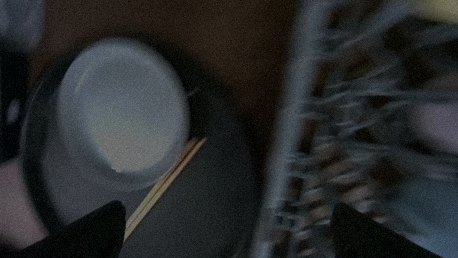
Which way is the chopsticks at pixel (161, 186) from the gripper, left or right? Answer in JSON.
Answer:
{"estimate": "left"}
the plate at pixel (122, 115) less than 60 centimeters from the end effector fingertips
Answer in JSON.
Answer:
{"estimate": true}
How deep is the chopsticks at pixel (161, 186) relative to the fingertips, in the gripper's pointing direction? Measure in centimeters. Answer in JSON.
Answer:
{"estimate_cm": 18.5}
